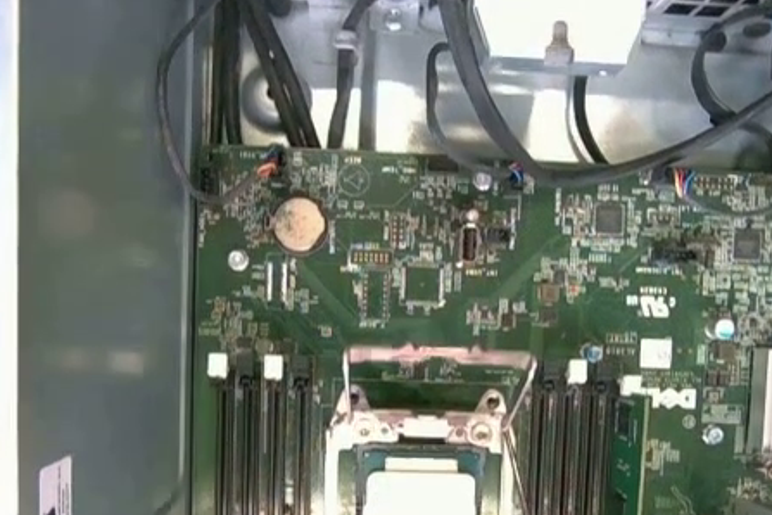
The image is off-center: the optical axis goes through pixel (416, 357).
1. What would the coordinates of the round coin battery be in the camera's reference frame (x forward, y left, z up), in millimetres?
(263, 46, 52)
